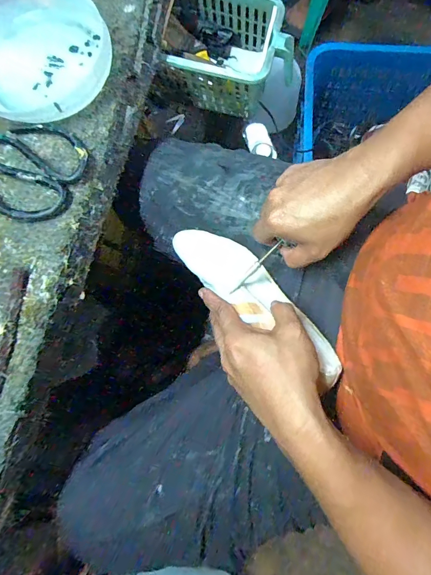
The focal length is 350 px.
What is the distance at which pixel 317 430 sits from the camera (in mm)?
284

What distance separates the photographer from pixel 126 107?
395 mm

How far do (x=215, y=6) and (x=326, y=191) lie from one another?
40.6cm

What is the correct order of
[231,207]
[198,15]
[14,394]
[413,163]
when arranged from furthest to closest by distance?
[198,15] > [231,207] > [14,394] > [413,163]

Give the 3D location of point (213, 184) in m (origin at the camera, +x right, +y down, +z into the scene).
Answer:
(0.000, -0.132, 0.427)

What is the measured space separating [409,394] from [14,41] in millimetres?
523

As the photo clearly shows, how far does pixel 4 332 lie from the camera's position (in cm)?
35.5

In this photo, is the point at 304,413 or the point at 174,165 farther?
the point at 174,165

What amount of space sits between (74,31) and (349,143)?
703mm

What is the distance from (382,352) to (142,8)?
46.6 centimetres

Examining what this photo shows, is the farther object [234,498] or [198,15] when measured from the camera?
[198,15]

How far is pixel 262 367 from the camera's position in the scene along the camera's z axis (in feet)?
1.017

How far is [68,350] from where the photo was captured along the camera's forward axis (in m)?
0.383

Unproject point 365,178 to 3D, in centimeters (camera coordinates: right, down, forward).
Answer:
(13.7, -9.9, 28.6)

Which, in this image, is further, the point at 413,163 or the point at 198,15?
the point at 198,15

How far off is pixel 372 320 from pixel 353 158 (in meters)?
0.150

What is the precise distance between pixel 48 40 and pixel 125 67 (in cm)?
8.4

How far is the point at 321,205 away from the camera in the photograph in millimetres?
307

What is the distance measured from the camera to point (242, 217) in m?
0.418

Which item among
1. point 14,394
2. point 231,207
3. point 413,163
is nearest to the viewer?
point 413,163

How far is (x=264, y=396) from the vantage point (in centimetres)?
30.4

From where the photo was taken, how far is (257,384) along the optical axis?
0.310m

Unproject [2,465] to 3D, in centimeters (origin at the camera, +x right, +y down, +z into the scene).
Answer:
(-18.2, 15.1, 36.4)
